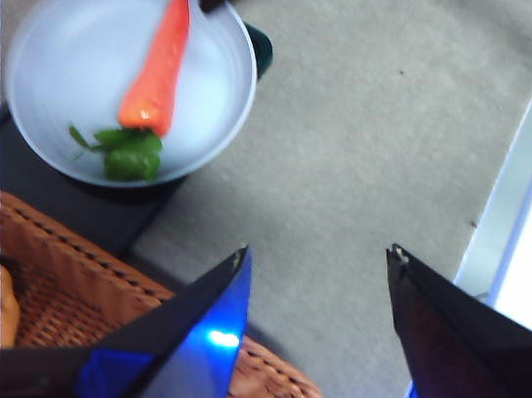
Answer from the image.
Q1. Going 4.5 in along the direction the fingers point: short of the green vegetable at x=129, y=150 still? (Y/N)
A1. Y

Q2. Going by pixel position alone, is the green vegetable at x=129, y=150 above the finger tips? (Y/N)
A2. Y.

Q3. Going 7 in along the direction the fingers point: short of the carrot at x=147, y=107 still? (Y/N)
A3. Y

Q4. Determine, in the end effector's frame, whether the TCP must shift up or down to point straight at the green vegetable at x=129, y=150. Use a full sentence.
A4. In the gripper's frame, pointing straight at the green vegetable at x=129, y=150 requires the gripper to move down.

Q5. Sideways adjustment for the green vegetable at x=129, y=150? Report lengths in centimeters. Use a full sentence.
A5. The lateral offset of the green vegetable at x=129, y=150 from the gripper fingertips is 15.6 cm to the left.

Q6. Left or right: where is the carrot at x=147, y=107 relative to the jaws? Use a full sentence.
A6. To grasp the carrot at x=147, y=107, the jaws have to slide left.

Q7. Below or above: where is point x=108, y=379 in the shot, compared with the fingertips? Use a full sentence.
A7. Point x=108, y=379 appears below the fingertips in the shot.

